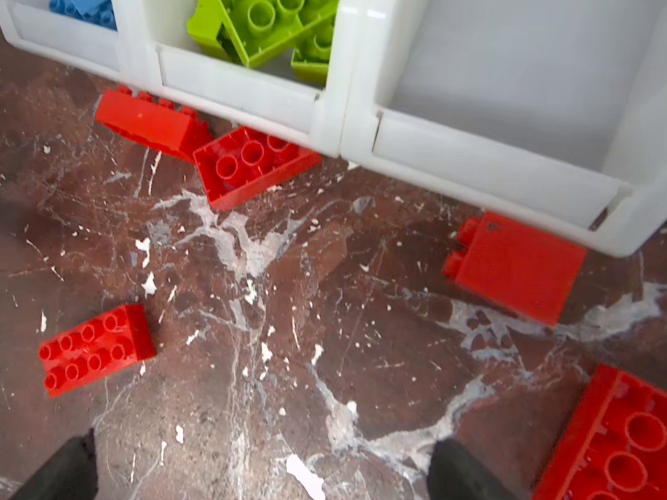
Operator: What is the depth value of the containers seen at (237,84)?
[A] 61.3 cm [B] 19.9 cm [C] 11.3 cm [D] 34.9 cm
Robot: B
Operator: The loose red bricks seen at (97,350) and the containers seen at (237,84): distance?
[A] 9.5 cm [B] 16.0 cm
Robot: B
Operator: How far is the point at (454,38) away from the point at (121,454)?
[A] 28.5 cm [B] 8.0 cm [C] 12.2 cm [D] 18.7 cm
Robot: A
Operator: How far back from the lens is the loose red bricks seen at (97,350)?
[A] 22.2 cm [B] 11.1 cm [C] 5.5 cm
Robot: A
Operator: Find the real distance, not the image one, between the point at (533,98) and the point at (74,139).
[A] 81.3 cm [B] 47.5 cm [C] 27.7 cm
Robot: C
